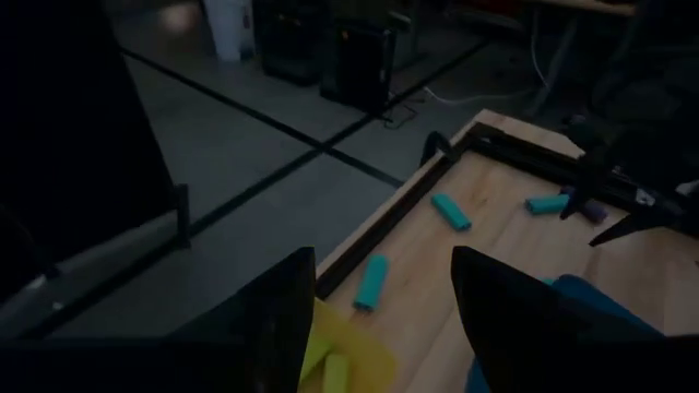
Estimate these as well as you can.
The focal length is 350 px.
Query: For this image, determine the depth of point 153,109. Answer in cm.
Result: 248.9 cm
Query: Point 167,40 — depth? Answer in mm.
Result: 3498 mm
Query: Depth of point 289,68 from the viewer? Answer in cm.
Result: 281.8 cm
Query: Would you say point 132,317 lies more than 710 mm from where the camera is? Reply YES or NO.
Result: YES
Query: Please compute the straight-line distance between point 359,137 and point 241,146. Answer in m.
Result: 0.744 m
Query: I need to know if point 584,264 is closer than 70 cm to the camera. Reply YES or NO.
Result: YES
